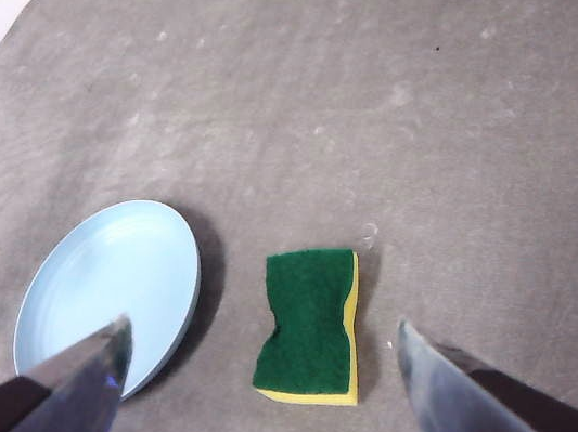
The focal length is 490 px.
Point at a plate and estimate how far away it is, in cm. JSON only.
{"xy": [128, 260], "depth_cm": 47.4}
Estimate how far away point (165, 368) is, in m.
0.404
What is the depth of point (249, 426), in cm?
34.8
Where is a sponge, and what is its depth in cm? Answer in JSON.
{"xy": [306, 362], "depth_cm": 31.6}
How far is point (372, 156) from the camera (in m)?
0.411
